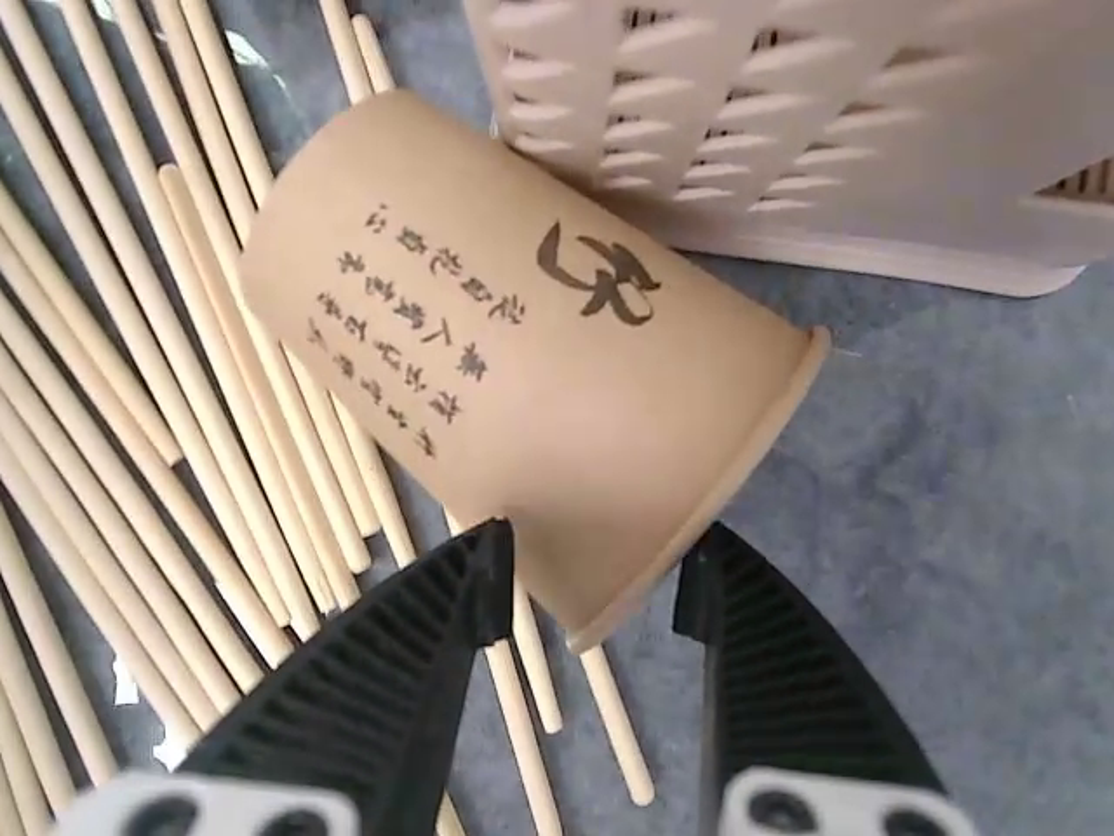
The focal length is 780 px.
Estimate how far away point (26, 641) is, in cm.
18.6
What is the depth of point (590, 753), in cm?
18.8
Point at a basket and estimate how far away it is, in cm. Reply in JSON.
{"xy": [784, 122], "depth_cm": 11.6}
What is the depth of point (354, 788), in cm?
7.9
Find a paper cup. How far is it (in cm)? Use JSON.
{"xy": [524, 385], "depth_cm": 12.3}
